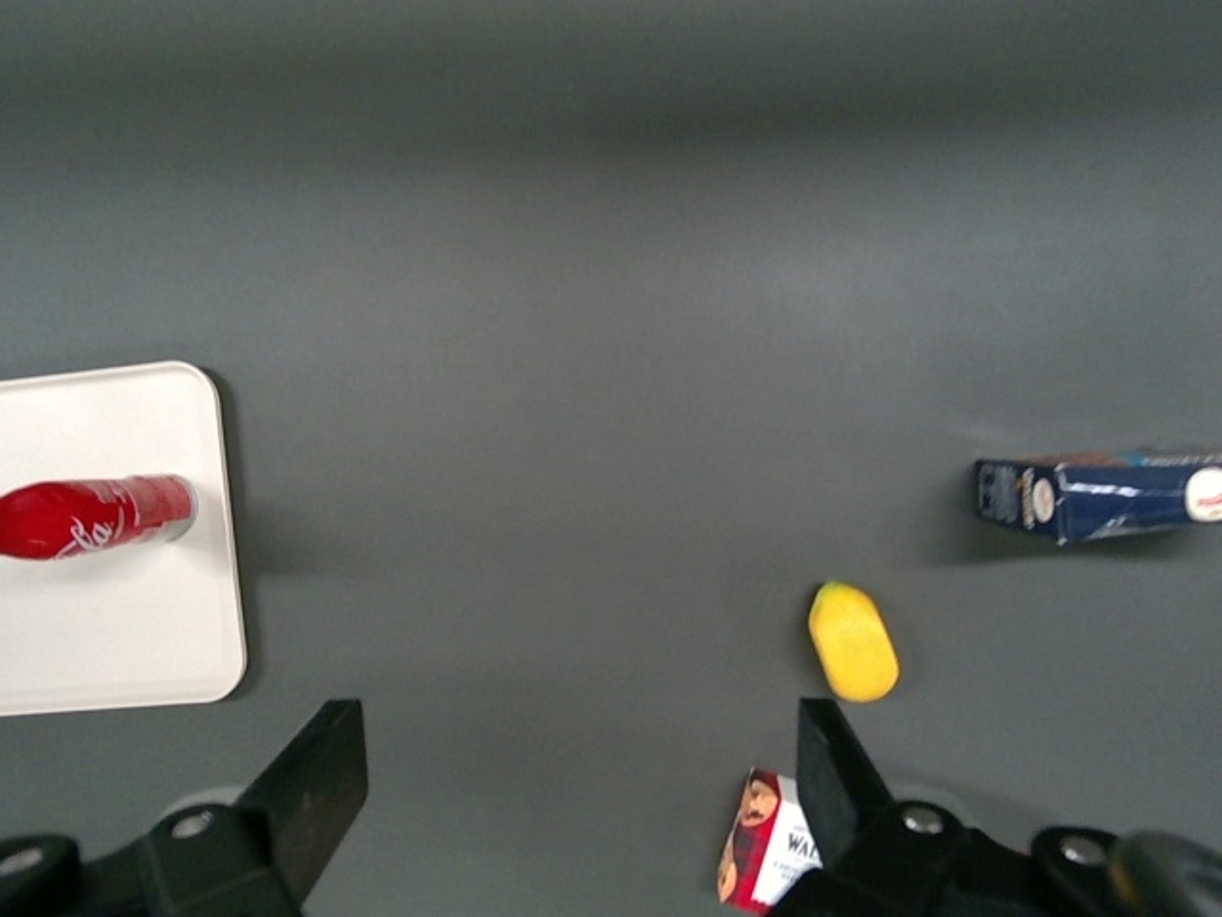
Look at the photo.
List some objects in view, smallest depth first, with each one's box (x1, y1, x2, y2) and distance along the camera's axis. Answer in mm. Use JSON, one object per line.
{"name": "dark blue box", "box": [976, 451, 1222, 544], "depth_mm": 399}
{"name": "red bottle", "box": [0, 476, 197, 560], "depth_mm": 458}
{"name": "yellow mango", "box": [808, 581, 899, 703], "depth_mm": 489}
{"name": "red and white box", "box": [716, 768, 821, 915], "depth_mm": 505}
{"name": "white tray", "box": [0, 361, 246, 714], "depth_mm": 582}

